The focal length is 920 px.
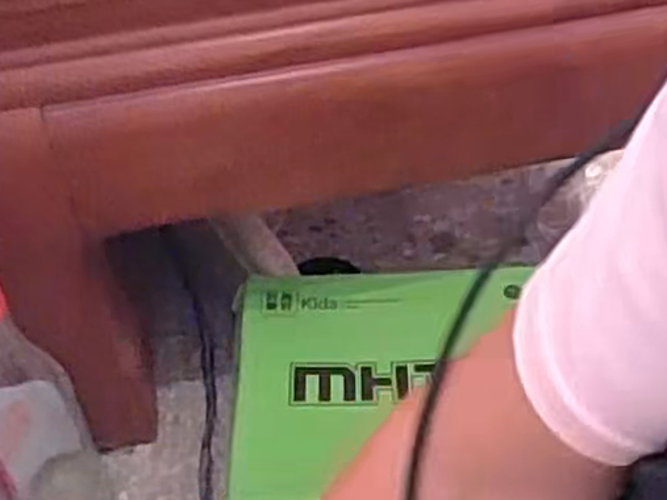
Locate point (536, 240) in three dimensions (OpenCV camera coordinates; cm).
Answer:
(20.0, -1.0, 90.2)

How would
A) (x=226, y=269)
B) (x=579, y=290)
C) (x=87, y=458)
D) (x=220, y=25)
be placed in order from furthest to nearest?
(x=226, y=269), (x=87, y=458), (x=220, y=25), (x=579, y=290)

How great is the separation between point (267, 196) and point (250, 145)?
1.56 inches

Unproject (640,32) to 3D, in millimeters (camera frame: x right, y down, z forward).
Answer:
(187, -133, 559)

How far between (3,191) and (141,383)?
0.229m

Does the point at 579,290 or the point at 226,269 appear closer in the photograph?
the point at 579,290

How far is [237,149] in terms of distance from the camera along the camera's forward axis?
1.877 feet

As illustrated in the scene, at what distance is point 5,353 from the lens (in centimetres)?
60.7

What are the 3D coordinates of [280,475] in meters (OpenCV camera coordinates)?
(-0.035, 0.149, 0.606)

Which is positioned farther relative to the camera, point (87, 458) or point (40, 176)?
point (87, 458)

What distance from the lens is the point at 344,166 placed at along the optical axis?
1.935ft

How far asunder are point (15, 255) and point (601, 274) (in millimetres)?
449

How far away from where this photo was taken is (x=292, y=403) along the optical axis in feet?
2.132

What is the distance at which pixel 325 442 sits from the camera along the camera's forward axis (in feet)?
2.049

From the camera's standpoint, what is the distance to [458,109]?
1.898ft

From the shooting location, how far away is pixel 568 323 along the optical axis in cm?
25.7

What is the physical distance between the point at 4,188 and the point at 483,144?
0.300 metres

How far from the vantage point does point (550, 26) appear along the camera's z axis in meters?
0.559

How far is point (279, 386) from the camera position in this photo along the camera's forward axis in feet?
2.178

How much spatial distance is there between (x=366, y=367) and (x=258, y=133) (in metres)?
0.204

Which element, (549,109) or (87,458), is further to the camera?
(87,458)

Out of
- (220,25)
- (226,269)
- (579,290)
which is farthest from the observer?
(226,269)

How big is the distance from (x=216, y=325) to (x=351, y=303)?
166 mm
